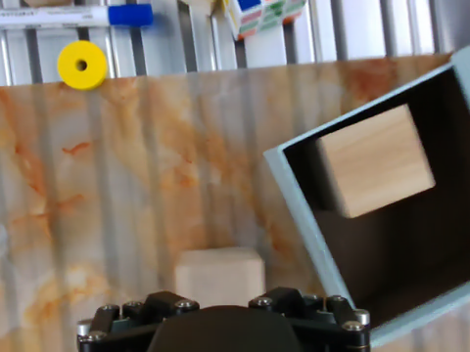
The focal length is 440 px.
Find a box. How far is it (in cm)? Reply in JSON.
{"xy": [411, 258], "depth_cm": 34.6}
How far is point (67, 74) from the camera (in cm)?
33.4
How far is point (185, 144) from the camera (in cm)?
34.7
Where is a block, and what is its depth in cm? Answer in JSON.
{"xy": [378, 172], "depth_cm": 29.3}
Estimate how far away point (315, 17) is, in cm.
35.1
